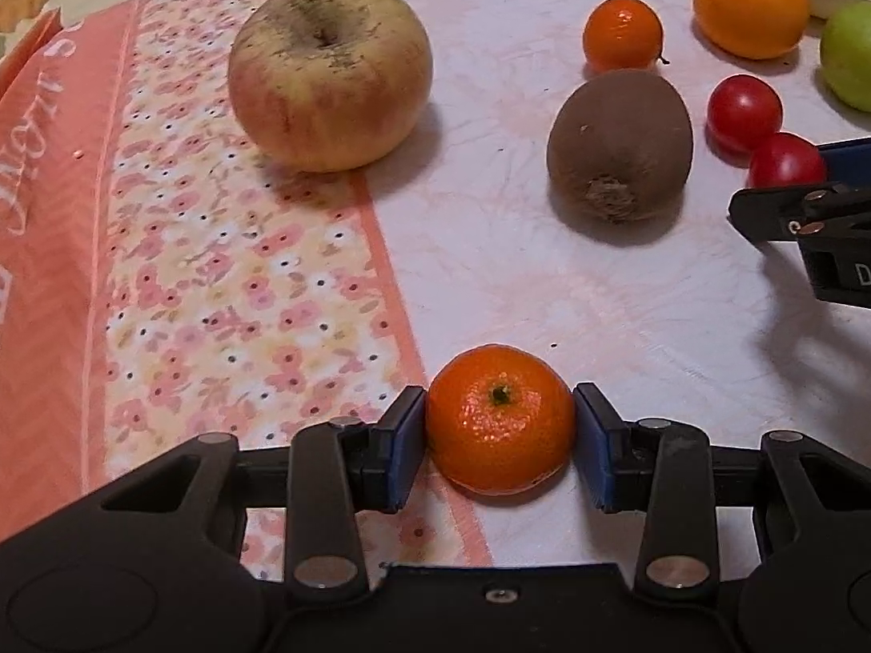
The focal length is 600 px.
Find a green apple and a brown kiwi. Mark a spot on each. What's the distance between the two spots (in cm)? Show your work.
Green apple: at (870, 54), depth ~ 21.8 cm
Brown kiwi: at (621, 141), depth ~ 18.3 cm
Gap in the image plane ~ 13.8 cm
Depth gap = 21.8 - 18.3 = 3.5 cm
Total distance = sqrt(gap in the image plane**2 + depth gap**2) = sqrt(13.8**2 + 3.5**2) = 14.2 cm
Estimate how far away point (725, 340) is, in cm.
18.1
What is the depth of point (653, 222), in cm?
20.8
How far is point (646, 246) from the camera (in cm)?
20.2
